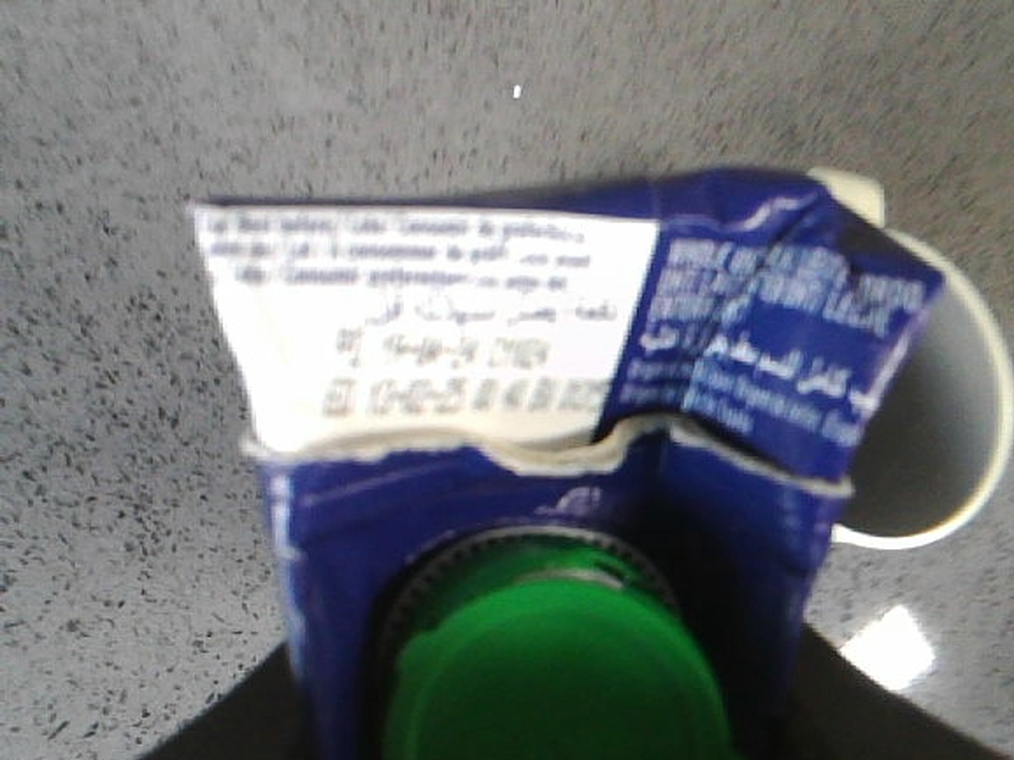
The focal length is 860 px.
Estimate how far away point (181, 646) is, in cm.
26.3
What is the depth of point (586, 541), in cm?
8.6
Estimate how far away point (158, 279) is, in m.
0.277
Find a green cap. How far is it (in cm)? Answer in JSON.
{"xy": [558, 711], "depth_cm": 7.5}
